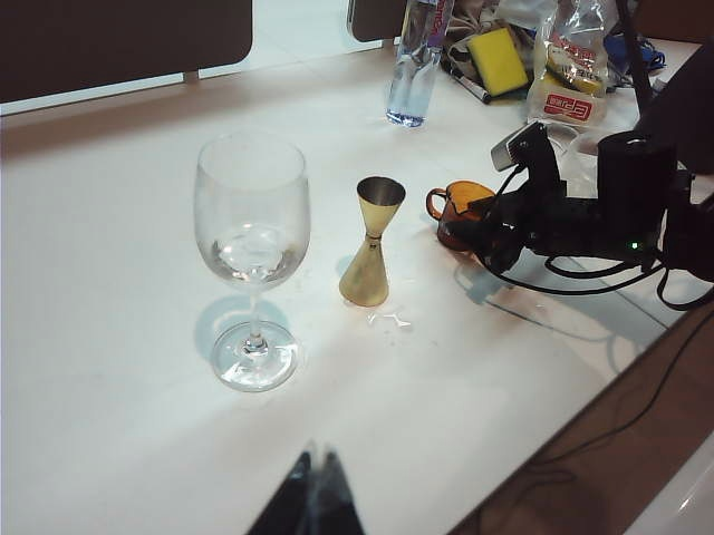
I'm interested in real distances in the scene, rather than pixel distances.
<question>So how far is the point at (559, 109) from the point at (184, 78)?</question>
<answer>about 58.0 centimeters</answer>
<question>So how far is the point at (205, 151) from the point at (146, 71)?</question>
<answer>about 48.7 centimeters</answer>
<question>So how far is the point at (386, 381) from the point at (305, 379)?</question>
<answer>about 7.1 centimeters</answer>
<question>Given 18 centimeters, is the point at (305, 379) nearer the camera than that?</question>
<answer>nope</answer>
